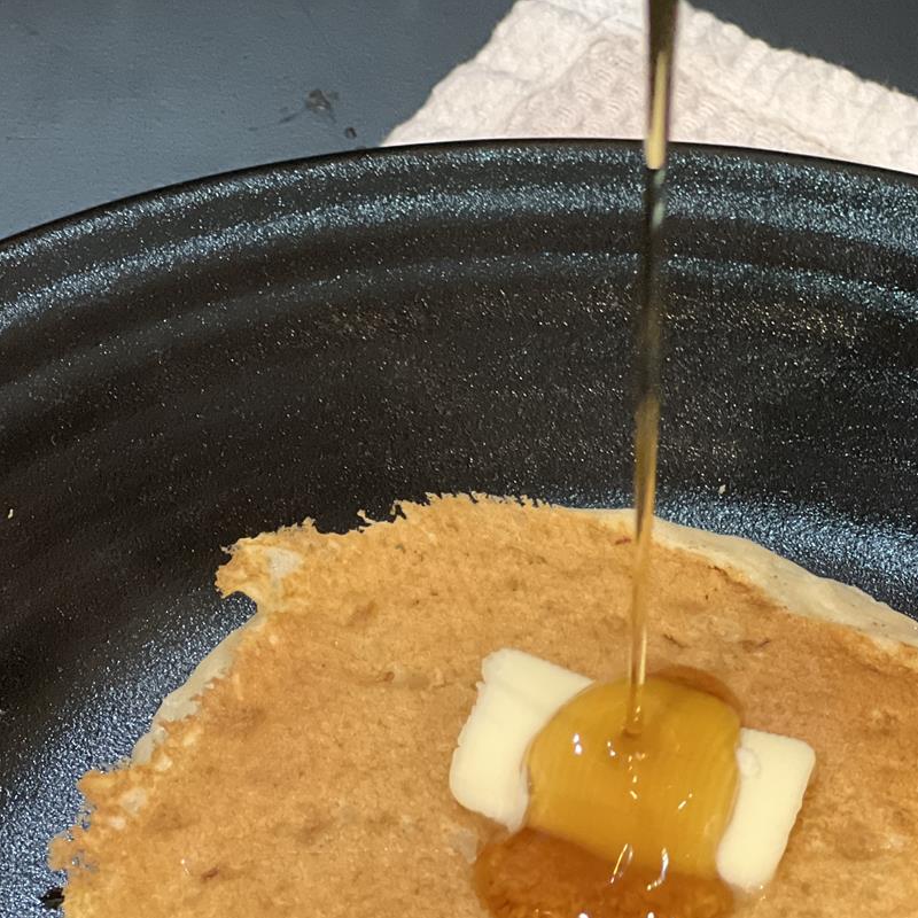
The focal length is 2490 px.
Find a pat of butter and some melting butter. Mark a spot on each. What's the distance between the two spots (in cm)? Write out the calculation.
Pat of butter: pixel (549, 690), depth ≈ 29.3 cm
Melting butter: pixel (622, 803), depth ≈ 28.2 cm
Gap in the image plane ≈ 1.6 cm
Depth gap = 29.3 − 28.2 = 1.1 cm
Total distance = √(gap in the image plane² + depth gap²) = √(1.6² + 1.1²) = 1.9 cm
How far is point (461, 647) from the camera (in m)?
0.31
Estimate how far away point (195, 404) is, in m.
0.33
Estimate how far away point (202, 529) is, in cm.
33.2
